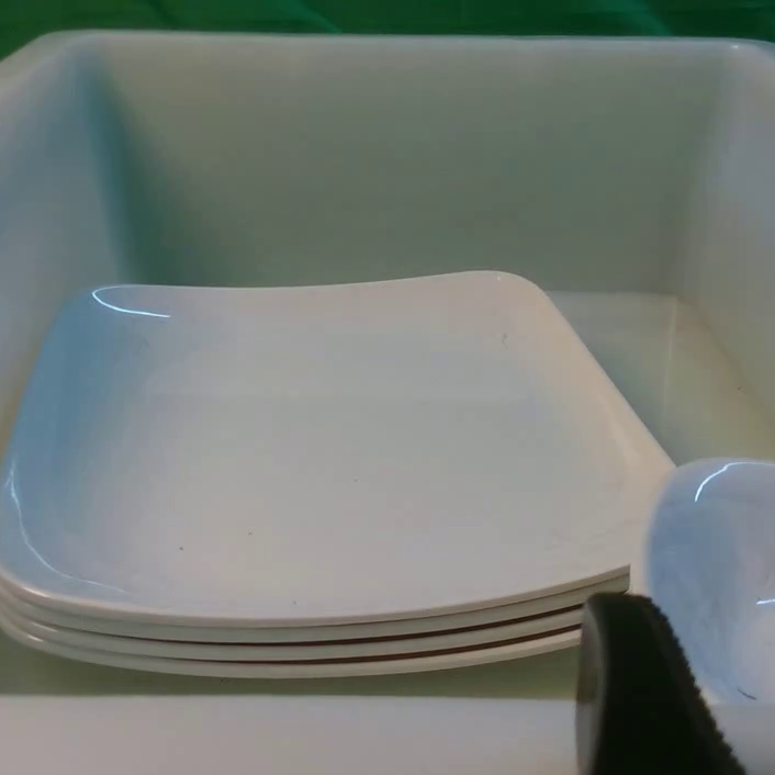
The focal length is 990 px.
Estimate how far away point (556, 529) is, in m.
0.34
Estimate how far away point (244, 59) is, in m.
0.52
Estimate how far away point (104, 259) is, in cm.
53.4
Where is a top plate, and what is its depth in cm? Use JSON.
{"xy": [326, 453], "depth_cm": 38.3}
